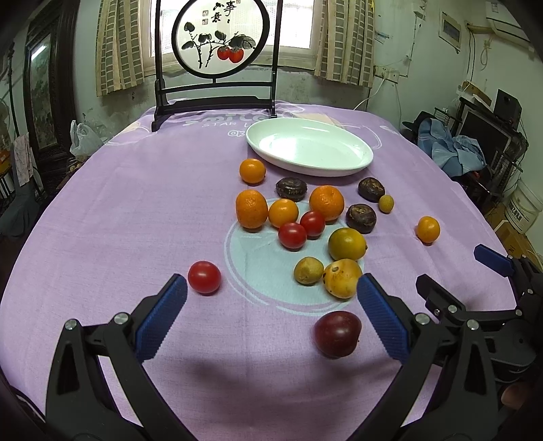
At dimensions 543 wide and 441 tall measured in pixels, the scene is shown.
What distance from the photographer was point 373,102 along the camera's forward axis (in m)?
1.07

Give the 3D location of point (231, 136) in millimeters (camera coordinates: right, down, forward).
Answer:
(-88, -173, 432)

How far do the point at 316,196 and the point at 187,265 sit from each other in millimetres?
168

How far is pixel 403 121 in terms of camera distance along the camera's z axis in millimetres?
1099

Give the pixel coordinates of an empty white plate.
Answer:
(353, 163)

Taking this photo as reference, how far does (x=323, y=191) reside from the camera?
250mm

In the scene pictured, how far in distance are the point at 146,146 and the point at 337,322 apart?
1.568ft

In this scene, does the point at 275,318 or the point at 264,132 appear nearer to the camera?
the point at 275,318

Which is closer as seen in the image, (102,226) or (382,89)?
(102,226)

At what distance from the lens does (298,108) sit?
0.62 m

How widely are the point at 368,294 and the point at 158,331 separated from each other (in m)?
0.10

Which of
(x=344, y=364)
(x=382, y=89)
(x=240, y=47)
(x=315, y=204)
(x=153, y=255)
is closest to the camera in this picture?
(x=344, y=364)

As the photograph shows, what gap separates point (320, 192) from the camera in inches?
9.86

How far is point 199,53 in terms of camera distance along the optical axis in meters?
0.43

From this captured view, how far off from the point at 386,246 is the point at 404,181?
7.64 inches

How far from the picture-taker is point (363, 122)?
567 mm

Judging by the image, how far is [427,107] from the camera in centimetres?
103.8

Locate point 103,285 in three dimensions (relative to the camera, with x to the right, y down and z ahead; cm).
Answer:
(-18.4, 7.7, 16.3)
